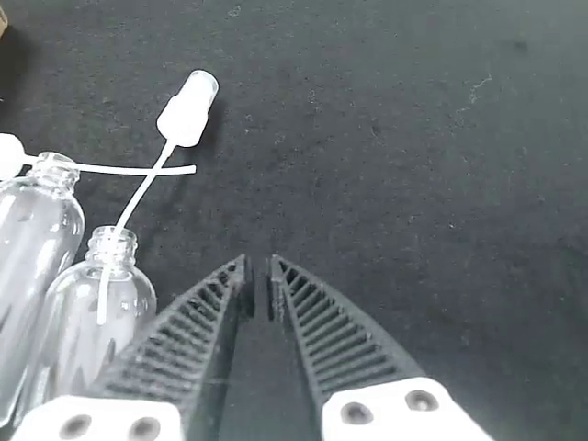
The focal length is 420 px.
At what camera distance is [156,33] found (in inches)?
10.70

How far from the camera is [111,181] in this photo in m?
0.217

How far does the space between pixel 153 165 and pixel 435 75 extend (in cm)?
18.0

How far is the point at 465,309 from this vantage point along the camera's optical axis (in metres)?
0.192

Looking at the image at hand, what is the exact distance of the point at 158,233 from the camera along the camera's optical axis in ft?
0.667

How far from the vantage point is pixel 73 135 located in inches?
9.06

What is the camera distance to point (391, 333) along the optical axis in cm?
18.5

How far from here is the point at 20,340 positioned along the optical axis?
161mm

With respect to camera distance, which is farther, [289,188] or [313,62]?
[313,62]

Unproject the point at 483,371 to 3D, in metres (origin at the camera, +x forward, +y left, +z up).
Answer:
(0.179, -0.084, -0.067)

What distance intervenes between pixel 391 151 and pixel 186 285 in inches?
5.22

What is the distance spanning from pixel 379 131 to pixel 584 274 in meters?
0.125

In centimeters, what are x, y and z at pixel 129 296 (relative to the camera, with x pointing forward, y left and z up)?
(16.4, 6.3, -3.2)

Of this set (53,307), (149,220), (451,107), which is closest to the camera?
(53,307)

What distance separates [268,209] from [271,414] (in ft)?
0.312

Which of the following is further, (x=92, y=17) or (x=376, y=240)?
(x=92, y=17)

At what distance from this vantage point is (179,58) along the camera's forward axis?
10.31 inches

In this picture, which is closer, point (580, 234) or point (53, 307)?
point (53, 307)

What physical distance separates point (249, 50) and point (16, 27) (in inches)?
6.03

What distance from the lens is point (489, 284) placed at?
0.198 metres

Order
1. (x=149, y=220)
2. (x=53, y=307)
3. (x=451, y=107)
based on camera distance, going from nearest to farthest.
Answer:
(x=53, y=307)
(x=149, y=220)
(x=451, y=107)

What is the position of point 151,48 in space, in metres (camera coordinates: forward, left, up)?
(0.265, 0.087, 0.106)

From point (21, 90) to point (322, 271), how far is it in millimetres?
204
